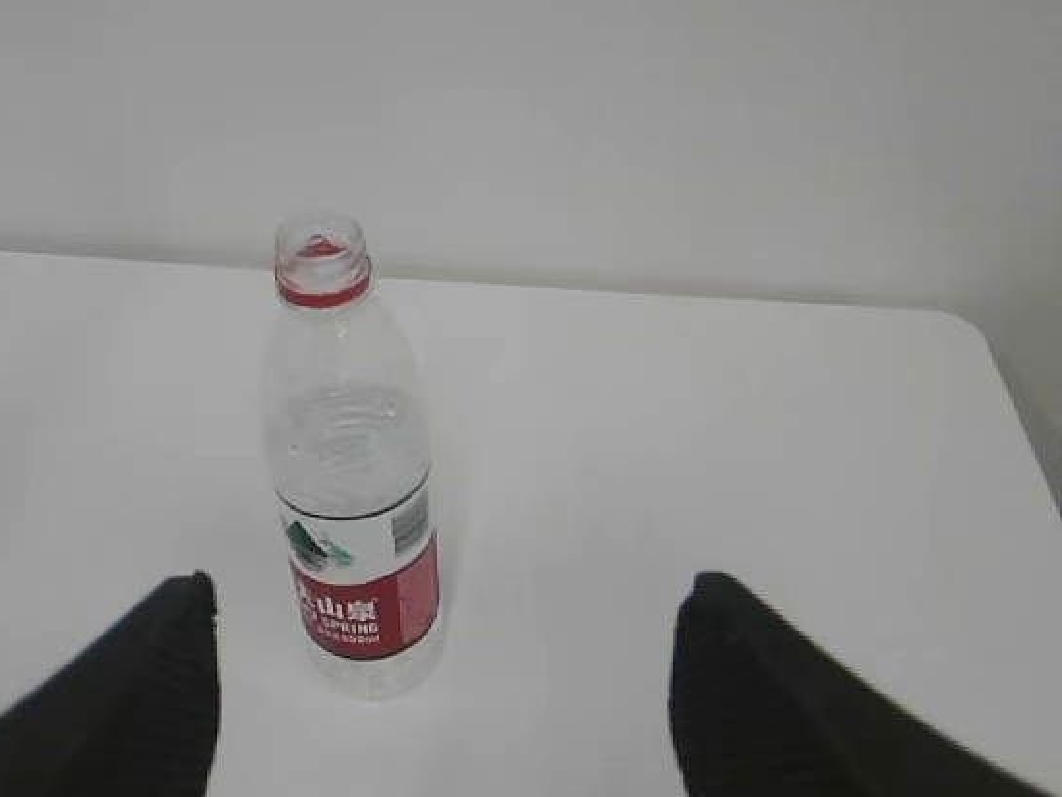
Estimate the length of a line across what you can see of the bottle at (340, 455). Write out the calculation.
Real span ≈ 5.8 cm
Edges: (269, 466), (428, 443)
Span in pixels = √((428 − 269)² + (466 − 443)²) = 161 px
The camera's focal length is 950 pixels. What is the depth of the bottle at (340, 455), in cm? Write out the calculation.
Depth = focal length × real span / span in pixels = 950 × 5.8 / 161 = 34.2 cm
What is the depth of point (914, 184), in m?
0.582
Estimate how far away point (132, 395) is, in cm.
58.5
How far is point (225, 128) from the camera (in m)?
0.630
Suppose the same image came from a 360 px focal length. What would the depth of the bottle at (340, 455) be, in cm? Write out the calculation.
Depth = focal length × real span / span in pixels = 360 × 5.8 / 161 = 13.0 cm
